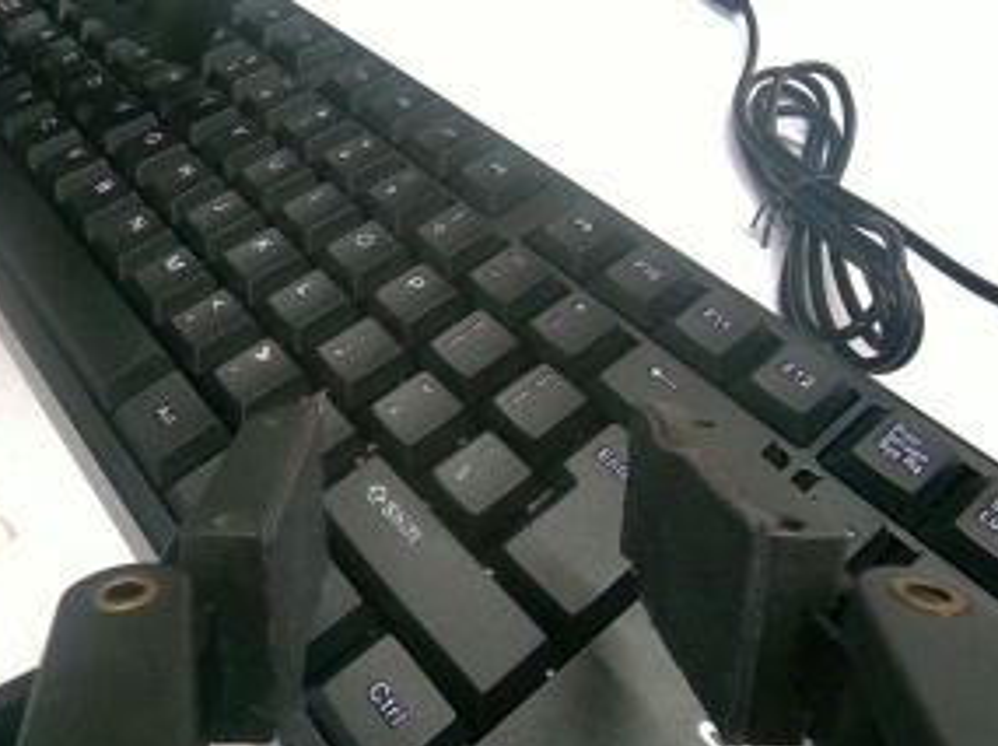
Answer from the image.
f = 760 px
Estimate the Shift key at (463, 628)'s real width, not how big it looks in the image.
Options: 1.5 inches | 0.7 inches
0.7 inches
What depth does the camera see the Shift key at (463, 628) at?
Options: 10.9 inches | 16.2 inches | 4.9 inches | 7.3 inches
4.9 inches
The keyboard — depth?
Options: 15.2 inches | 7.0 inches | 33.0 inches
7.0 inches
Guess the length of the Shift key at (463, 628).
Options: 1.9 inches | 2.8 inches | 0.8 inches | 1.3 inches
1.9 inches
